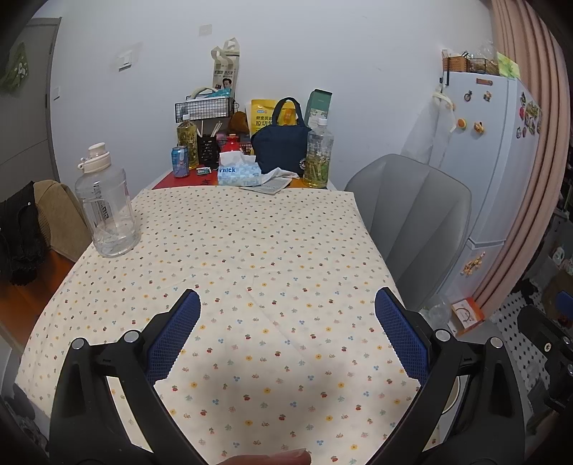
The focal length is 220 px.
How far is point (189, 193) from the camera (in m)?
0.622
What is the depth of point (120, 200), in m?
0.347
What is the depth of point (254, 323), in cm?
28.9
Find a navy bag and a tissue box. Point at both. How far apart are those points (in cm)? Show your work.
Navy bag: pixel (277, 146), depth ≈ 73.7 cm
Tissue box: pixel (233, 175), depth ≈ 65.3 cm
Difference in the image plane ≈ 18.2 cm
Depth difference = 73.7 − 65.3 = 8.4 cm
Total distance = √(difference in the image plane² + depth difference²) = √(18.2² + 8.4²) = 20.0 cm
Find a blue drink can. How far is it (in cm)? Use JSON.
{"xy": [179, 155], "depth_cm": 70.4}
